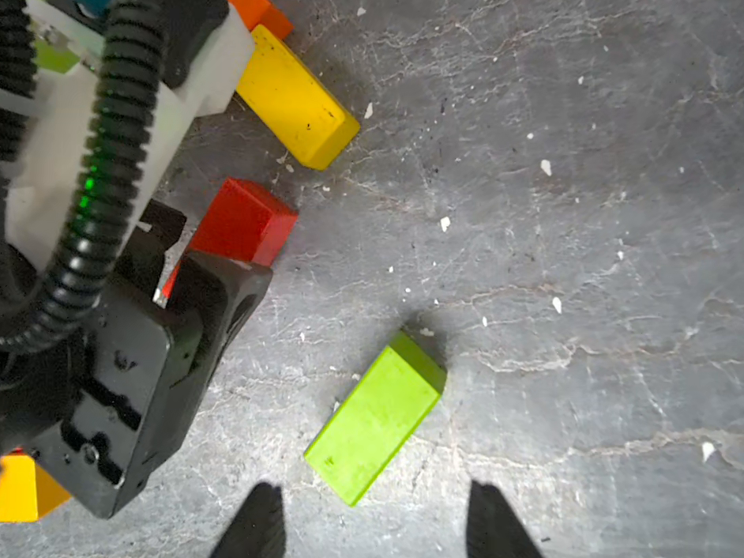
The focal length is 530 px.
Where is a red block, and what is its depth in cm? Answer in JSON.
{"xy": [247, 220], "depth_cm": 23.6}
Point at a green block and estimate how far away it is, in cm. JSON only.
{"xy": [395, 395], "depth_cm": 21.9}
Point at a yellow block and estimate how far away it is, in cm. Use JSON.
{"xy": [279, 89], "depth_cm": 23.4}
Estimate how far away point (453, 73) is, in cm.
24.6
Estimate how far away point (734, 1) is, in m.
0.221
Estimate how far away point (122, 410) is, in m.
0.153
